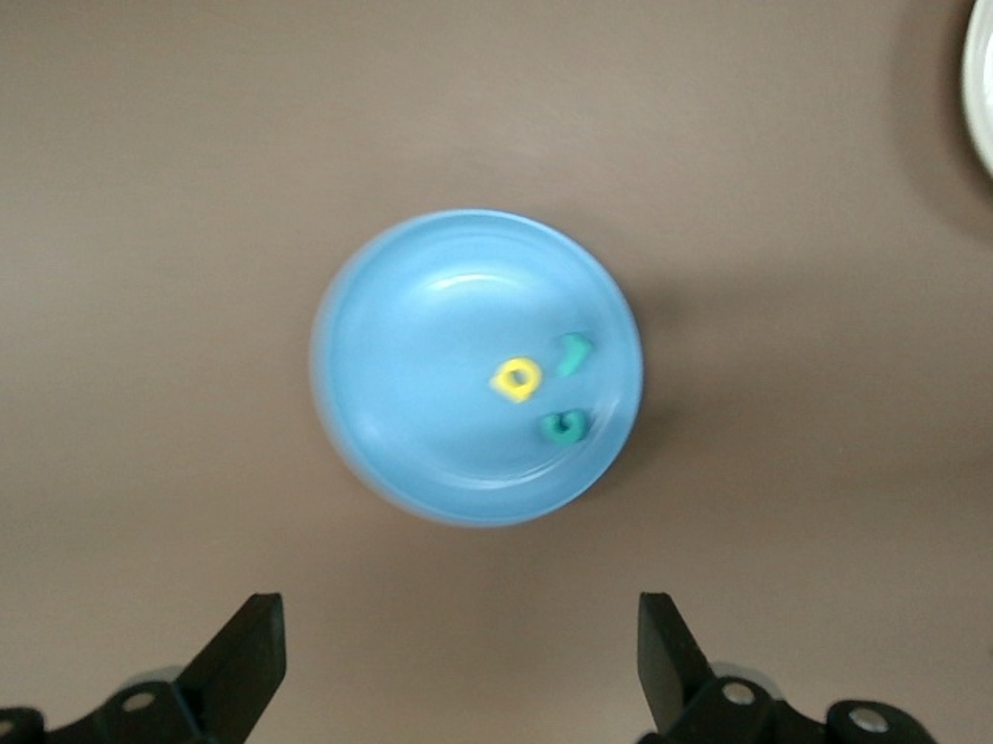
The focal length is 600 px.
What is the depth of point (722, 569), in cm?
40.7
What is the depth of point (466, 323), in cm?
37.7
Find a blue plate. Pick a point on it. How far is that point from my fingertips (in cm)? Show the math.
Where the fingertips would meet: pixel (463, 605), depth ≈ 16.4 cm
Blue plate: pixel (477, 349), depth ≈ 38.0 cm
Ahead = object depth − fingertip depth = 38.0 − 16.4 = 21.6 cm
Right of the fingertips ≈ -0.5 cm
Down from the fingertips ≈ -8.1 cm
Total distance = √(ahead² + right² + down²) = √(21.6² + (-0.5)² + (-8.1)²) = 23.1 cm
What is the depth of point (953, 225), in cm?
34.1
